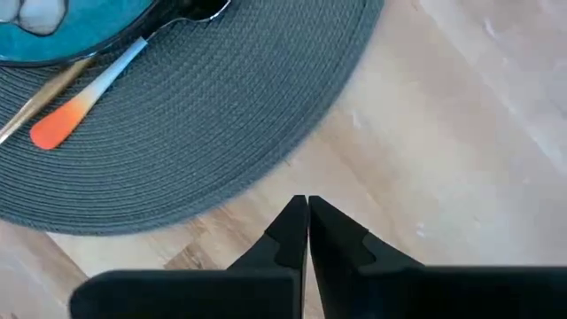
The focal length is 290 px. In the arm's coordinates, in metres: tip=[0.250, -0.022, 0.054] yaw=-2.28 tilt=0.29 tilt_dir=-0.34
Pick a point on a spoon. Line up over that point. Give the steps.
Spoon: at (51, 129)
Spot straight below the gripper: (309, 181)
Gap right in the picture ≈ -0.162 m
Gap up in the picture ≈ 0.030 m
Picture right, in the arm's axes = (cos(yaw), sin(yaw)) = (cos(-2.28), sin(-2.28)) = (-0.651, -0.759)
Picture up, in the arm's axes = (-sin(yaw), cos(yaw)) = (0.759, -0.651)
Move = gap right · picture right + gap up · picture up = -0.162 · (-0.651, -0.759) + 0.030 · (0.759, -0.651) = (0.128, 0.103) m
Goal = tip + move = (0.250, -0.022) + (0.128, 0.103) = (0.378, 0.081) m
Length of the move = √(0.128² + 0.103²) = 0.164 m
Lined up already (within 0.02 m)? 0.164 ≥ 0.02, so no
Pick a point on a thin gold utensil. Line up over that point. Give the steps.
Thin gold utensil: at (59, 82)
Spot straight below the gripper: (309, 181)
Gap right in the picture ≈ -0.152 m
Gap up in the picture ≈ 0.059 m
Picture right, in the arm's axes = (cos(yaw), sin(yaw)) = (cos(-2.28), sin(-2.28)) = (-0.651, -0.759)
Picture up, in the arm's axes = (-sin(yaw), cos(yaw)) = (0.759, -0.651)
Move = gap right · picture right + gap up · picture up = -0.152 · (-0.651, -0.759) + 0.059 · (0.759, -0.651) = (0.144, 0.077) m
Goal = tip + move = (0.250, -0.022) + (0.144, 0.077) = (0.394, 0.055) m
Length of the move = √(0.144² + 0.077²) = 0.163 m
Lined up already (within 0.02 m)? 0.163 ≥ 0.02, so no
